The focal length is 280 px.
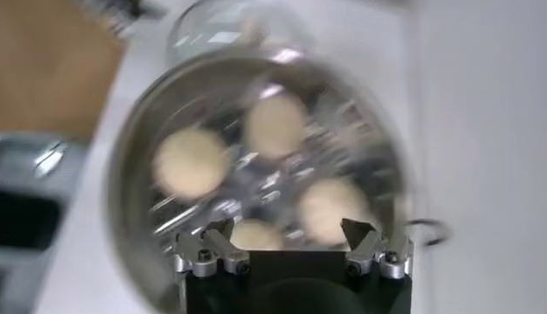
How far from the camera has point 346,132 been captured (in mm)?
355

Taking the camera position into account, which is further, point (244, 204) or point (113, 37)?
point (113, 37)

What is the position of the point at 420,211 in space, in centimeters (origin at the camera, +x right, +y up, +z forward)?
(27.6, -10.3, 52.7)

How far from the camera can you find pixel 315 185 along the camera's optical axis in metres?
0.321

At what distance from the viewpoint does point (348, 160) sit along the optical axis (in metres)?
0.351

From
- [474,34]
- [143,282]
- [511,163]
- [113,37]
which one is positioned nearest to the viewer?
[143,282]

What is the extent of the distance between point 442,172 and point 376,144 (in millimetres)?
333

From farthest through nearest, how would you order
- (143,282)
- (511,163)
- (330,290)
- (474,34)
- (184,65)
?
(474,34)
(511,163)
(184,65)
(143,282)
(330,290)

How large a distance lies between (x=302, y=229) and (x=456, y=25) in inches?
27.83

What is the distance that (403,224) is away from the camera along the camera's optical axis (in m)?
0.281

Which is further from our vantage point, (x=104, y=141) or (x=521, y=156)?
(x=521, y=156)

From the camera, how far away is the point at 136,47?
0.535 metres

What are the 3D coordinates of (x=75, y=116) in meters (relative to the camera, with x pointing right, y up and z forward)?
(-0.867, 0.176, 1.236)

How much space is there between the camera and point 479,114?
626 millimetres

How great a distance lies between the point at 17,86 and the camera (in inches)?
48.62

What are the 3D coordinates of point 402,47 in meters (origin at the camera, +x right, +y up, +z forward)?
(0.302, 0.256, 0.657)

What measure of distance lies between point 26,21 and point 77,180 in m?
0.992

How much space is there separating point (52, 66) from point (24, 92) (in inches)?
6.41

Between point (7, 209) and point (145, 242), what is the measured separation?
744 mm

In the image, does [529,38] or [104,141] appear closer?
[104,141]

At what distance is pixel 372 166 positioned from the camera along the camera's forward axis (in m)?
0.323

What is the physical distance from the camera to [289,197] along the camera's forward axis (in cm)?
33.9

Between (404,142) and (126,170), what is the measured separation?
510 millimetres
